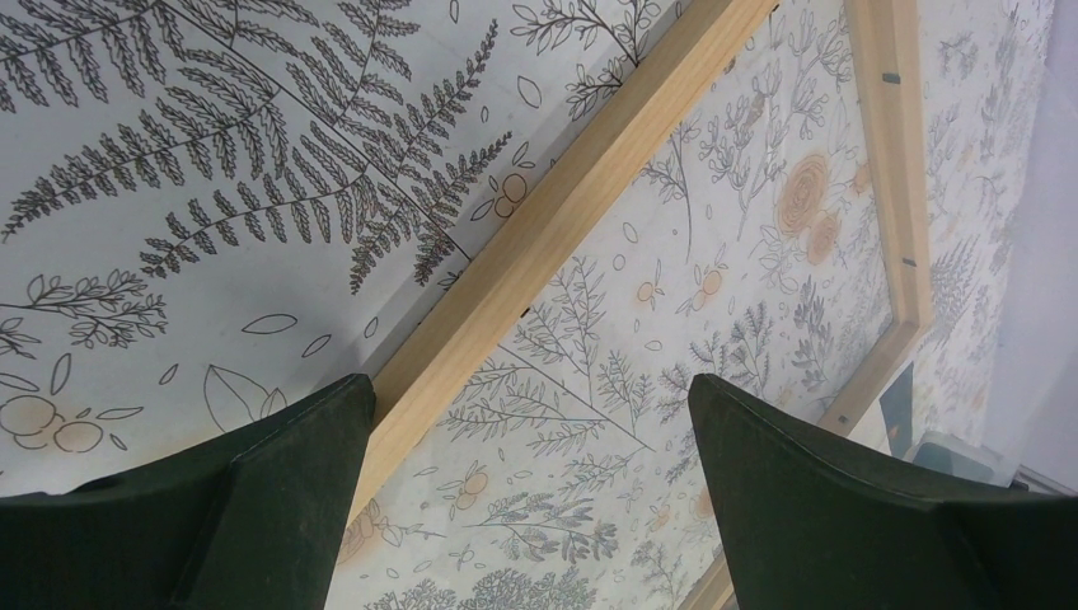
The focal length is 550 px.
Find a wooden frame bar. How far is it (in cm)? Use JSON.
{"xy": [421, 380], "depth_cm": 15.3}
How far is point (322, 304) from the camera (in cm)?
14.1
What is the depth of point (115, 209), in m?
0.108
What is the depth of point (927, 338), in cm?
46.4
